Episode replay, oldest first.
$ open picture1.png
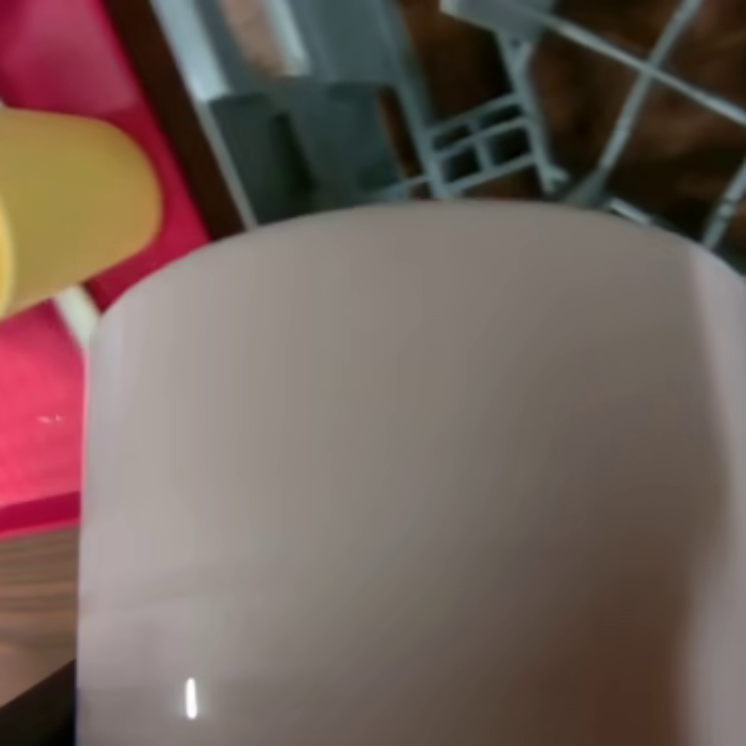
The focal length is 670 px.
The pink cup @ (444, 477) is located 5.0 cm from the end effector's fingertips.
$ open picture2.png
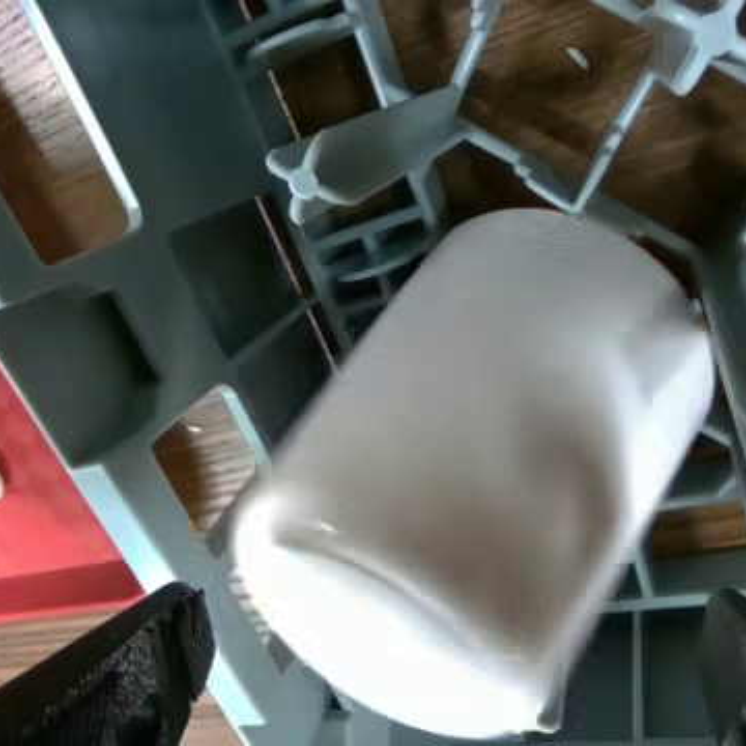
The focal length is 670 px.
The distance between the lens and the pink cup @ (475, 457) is 10.3 cm.
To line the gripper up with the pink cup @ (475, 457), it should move 0.4 cm to the right and 1.6 cm up.
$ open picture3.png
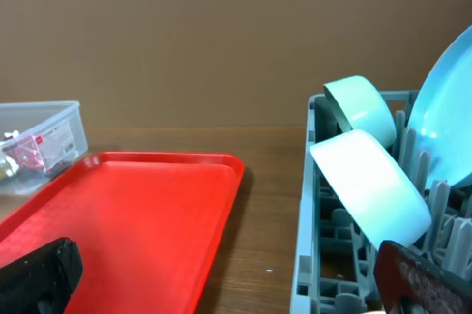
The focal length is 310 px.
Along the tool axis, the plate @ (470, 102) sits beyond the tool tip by 26.0 cm.
